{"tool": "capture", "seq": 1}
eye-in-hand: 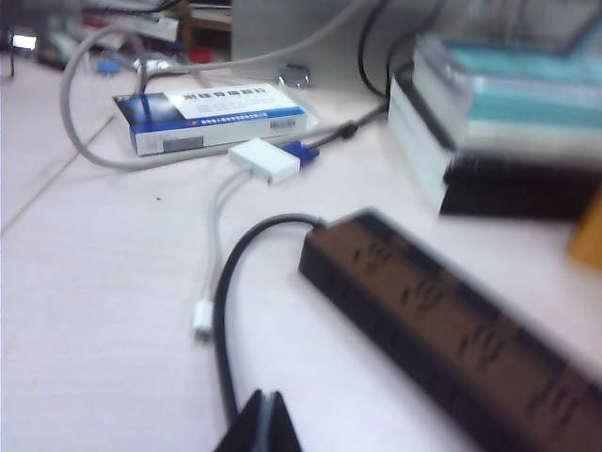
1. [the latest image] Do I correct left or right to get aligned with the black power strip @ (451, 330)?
Right
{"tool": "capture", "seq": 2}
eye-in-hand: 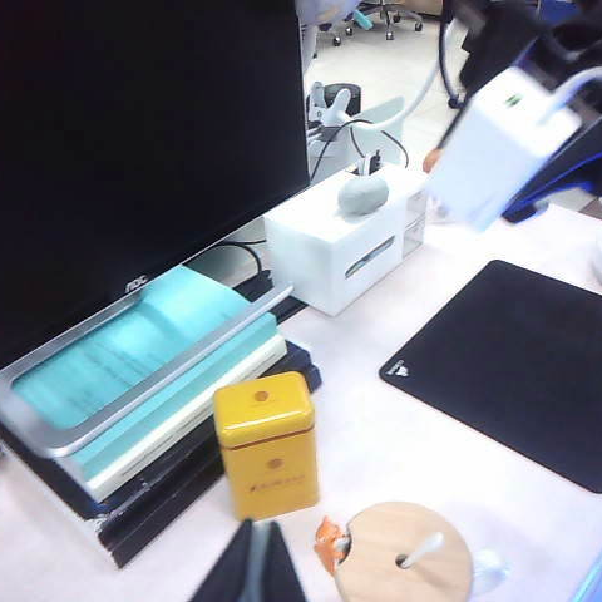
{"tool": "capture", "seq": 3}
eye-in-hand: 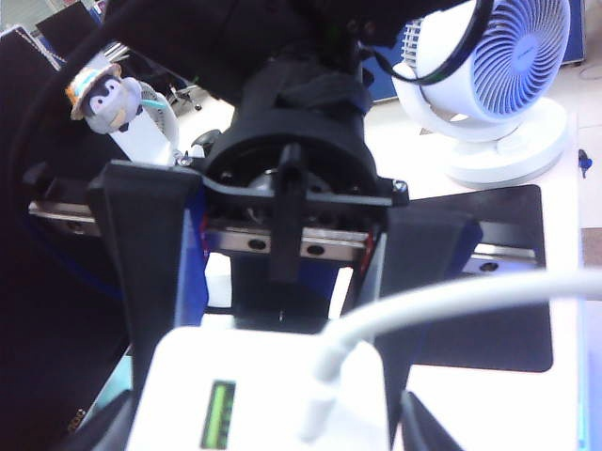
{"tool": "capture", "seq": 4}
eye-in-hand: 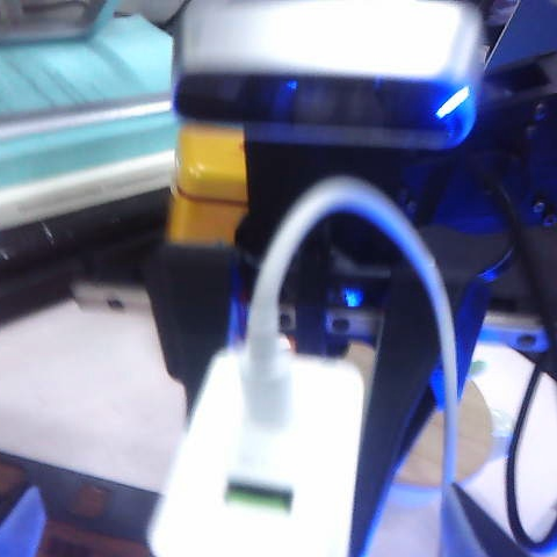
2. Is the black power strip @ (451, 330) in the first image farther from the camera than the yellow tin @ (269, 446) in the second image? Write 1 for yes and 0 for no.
0
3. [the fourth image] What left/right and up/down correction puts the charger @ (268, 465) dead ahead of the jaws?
Right by 0.6 centimetres, up by 0.5 centimetres
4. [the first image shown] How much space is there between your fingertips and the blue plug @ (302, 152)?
About 35.5 centimetres
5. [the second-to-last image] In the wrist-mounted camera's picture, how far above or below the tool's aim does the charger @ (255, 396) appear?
Up by 1.6 centimetres
